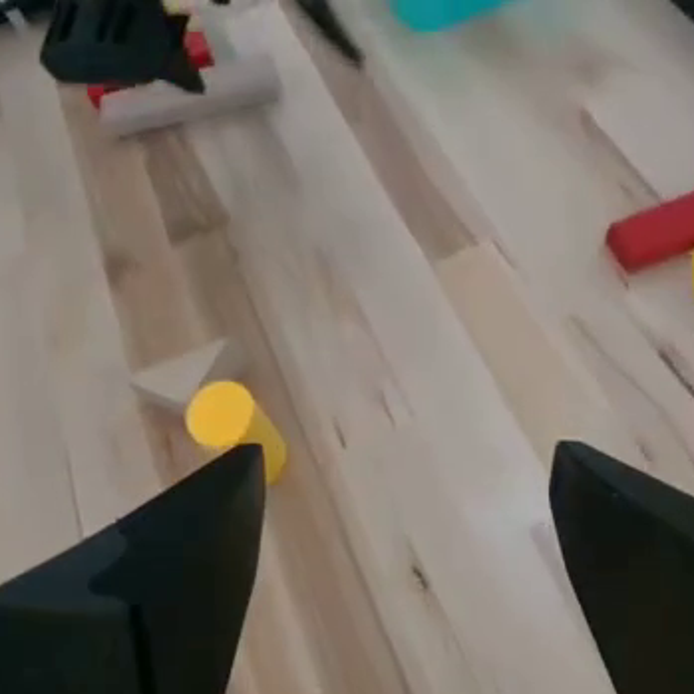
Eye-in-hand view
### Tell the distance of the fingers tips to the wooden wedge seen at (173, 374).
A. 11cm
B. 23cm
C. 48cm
B

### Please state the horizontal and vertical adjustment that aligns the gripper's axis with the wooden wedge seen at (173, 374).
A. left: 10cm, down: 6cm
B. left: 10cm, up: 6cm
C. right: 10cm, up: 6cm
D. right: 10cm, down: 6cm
A

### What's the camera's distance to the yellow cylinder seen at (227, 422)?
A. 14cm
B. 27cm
B

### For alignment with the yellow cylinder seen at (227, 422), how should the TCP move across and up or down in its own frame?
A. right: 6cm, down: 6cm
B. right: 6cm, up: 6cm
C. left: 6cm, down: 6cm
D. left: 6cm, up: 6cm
C

